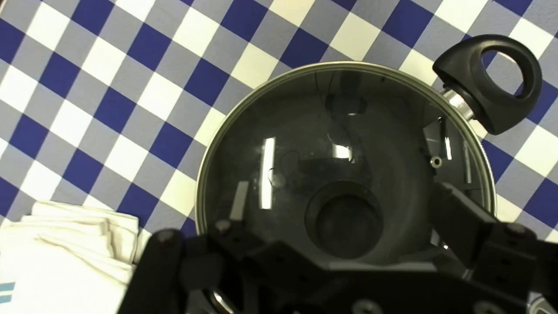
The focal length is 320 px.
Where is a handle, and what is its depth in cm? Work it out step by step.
Location: (500, 109)
Edges: (463, 41), (529, 112)
Apparent span = sqrt((529 - 463)^2 + (112 - 41)^2) = 97 px
Real span: about 7.9 cm
Distance = focal length * real span / apparent span = 320 * 7.9 / 97 = 26.1 cm
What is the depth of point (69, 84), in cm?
39.2
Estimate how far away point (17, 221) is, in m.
0.413
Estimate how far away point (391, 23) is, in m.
0.359
